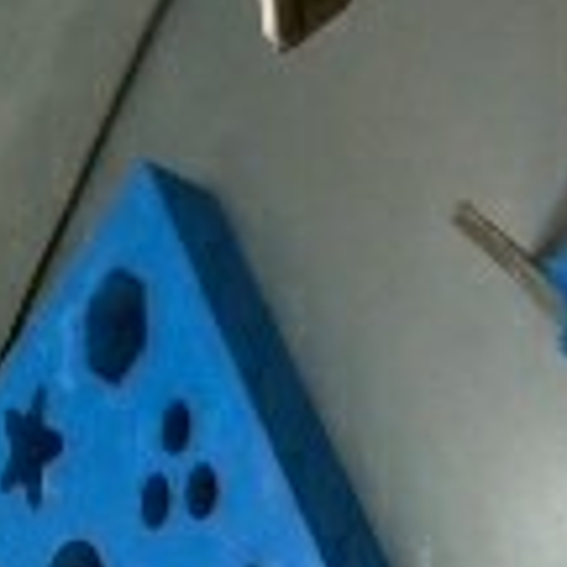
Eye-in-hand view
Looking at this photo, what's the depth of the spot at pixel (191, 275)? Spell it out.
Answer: Thirty-eight centimetres
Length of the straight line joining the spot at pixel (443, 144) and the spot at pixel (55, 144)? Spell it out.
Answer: Twenty-four centimetres
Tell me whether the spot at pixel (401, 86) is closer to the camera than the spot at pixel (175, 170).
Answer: Yes
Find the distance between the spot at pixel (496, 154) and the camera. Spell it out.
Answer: Thirty-five centimetres
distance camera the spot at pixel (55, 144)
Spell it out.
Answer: Forty-nine centimetres
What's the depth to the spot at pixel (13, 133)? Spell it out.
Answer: Forty-nine centimetres
